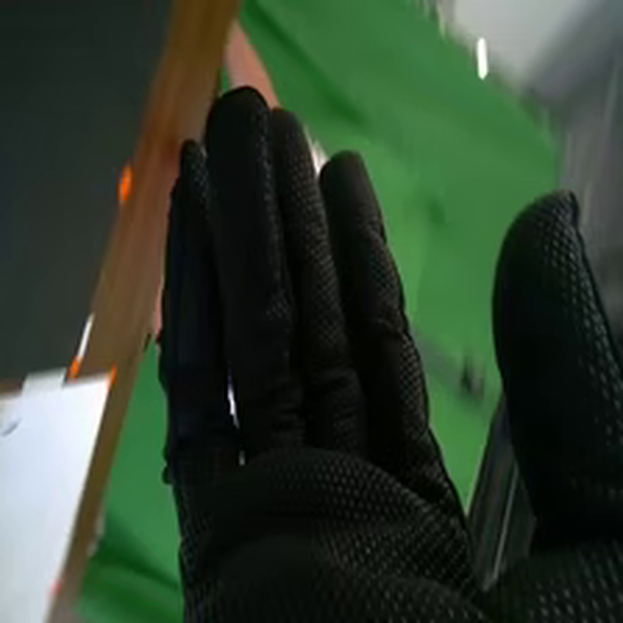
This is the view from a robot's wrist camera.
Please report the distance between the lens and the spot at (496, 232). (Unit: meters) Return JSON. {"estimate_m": 1.158}
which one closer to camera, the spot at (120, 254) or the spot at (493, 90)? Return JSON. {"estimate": "spot at (120, 254)"}
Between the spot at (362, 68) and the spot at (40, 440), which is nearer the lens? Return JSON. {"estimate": "spot at (40, 440)"}
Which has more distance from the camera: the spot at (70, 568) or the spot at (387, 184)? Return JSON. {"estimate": "spot at (387, 184)"}
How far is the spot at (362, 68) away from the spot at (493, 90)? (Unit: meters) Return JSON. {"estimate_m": 0.495}
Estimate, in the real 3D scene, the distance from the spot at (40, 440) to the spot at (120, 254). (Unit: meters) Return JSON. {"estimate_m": 0.121}
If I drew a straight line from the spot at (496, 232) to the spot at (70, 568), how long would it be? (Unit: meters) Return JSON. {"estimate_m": 1.293}
